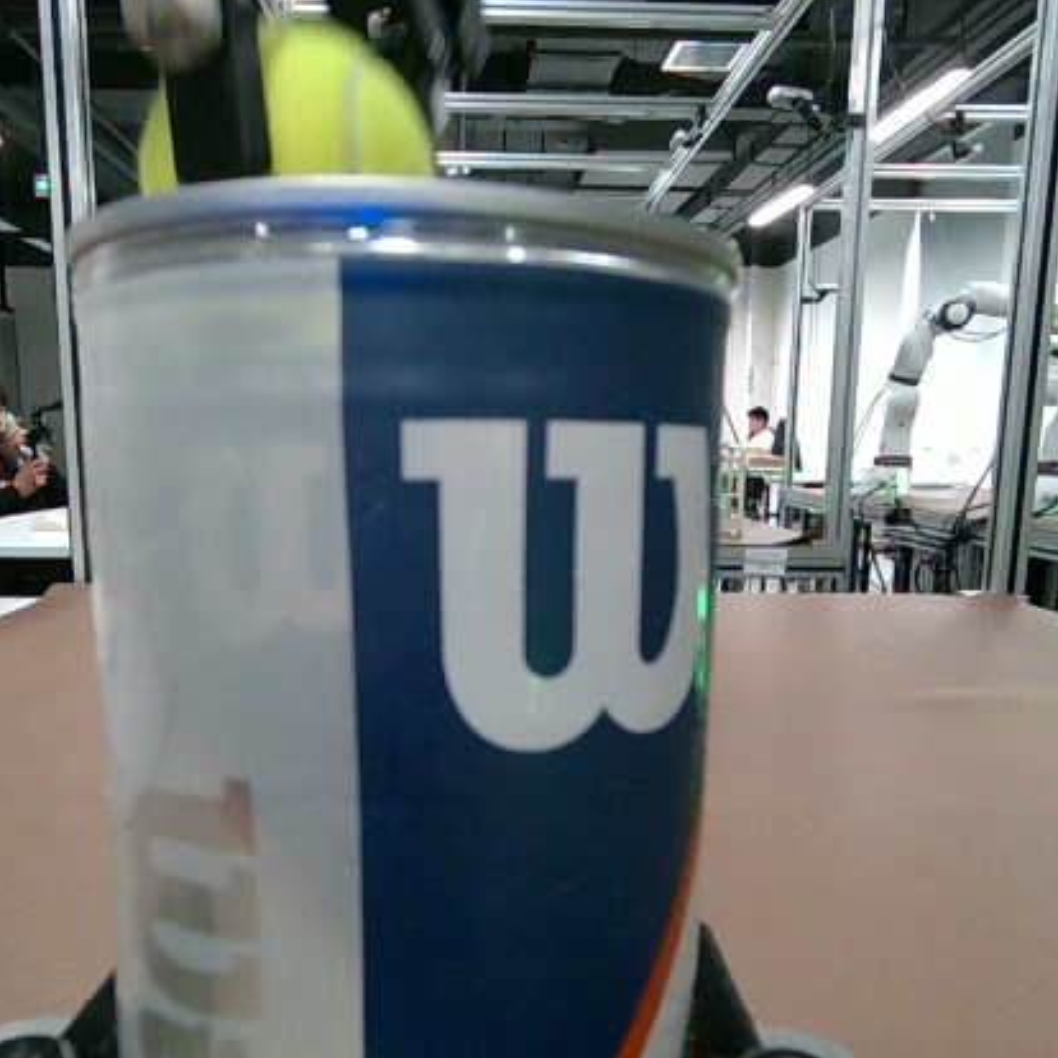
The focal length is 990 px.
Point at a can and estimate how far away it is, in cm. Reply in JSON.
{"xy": [402, 433], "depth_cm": 8.4}
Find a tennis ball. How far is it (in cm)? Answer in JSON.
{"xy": [341, 111], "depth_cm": 15.4}
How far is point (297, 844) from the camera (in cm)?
9.2
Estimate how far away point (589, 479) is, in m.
0.090
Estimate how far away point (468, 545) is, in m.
0.087
